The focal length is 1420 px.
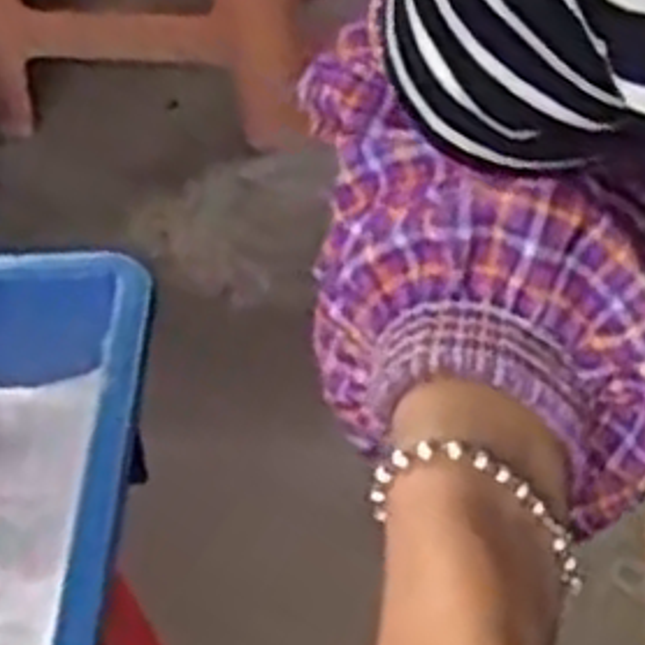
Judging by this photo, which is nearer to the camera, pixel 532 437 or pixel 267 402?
pixel 532 437

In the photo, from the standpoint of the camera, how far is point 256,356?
134.3 cm

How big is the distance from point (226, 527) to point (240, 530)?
0.012 metres

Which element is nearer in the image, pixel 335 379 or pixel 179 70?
pixel 335 379

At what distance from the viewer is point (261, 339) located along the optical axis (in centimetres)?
136.2

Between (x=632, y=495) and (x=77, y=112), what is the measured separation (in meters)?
1.204

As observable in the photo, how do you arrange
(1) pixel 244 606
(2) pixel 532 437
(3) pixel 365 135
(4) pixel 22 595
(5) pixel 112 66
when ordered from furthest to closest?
1. (5) pixel 112 66
2. (1) pixel 244 606
3. (4) pixel 22 595
4. (3) pixel 365 135
5. (2) pixel 532 437

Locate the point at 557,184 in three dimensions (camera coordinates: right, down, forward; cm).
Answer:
(6.1, -3.6, 36.5)

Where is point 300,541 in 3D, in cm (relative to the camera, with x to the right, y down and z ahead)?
(-1.9, 19.0, 123.3)

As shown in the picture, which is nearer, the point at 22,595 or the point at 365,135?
the point at 365,135

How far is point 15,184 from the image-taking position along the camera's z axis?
4.813 ft

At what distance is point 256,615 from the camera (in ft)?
3.845

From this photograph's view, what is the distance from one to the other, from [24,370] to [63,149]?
92.3 centimetres

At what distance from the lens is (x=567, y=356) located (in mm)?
379

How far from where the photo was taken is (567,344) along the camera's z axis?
381mm

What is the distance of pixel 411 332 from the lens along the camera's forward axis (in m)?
0.370

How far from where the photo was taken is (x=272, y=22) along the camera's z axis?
1410 millimetres

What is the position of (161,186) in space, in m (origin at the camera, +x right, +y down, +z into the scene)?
(-0.173, -0.147, 1.586)

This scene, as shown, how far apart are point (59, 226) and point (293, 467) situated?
40.5cm

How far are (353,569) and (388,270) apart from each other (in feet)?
2.867

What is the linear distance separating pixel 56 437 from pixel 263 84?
0.819 m

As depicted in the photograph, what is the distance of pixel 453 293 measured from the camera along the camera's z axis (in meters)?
0.373

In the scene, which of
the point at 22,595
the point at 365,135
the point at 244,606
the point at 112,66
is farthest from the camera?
the point at 112,66
